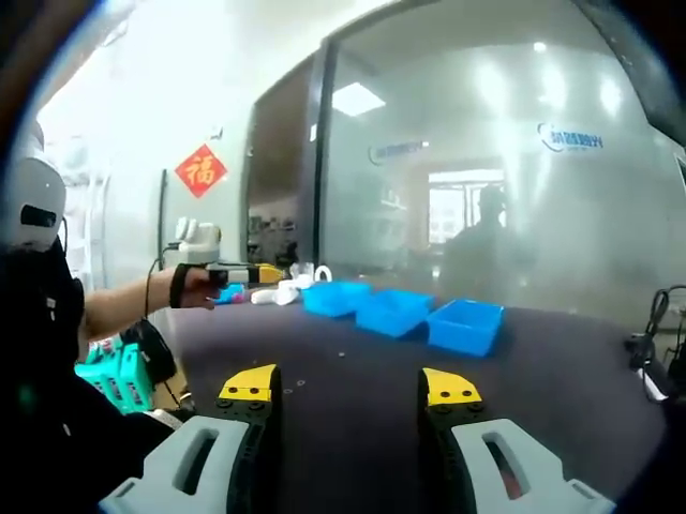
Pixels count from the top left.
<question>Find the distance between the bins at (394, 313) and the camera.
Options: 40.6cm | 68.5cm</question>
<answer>40.6cm</answer>
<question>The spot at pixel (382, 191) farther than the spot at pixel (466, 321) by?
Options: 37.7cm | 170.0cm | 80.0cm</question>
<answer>37.7cm</answer>
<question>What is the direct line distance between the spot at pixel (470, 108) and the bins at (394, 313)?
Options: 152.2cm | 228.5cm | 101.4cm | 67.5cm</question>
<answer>67.5cm</answer>
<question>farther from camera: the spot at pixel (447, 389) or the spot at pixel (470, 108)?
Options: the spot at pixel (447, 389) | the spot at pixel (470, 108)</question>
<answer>the spot at pixel (470, 108)</answer>
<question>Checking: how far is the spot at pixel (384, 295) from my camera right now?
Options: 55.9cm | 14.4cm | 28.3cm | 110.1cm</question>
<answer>55.9cm</answer>
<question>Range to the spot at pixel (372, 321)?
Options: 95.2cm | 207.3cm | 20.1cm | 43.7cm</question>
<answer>43.7cm</answer>
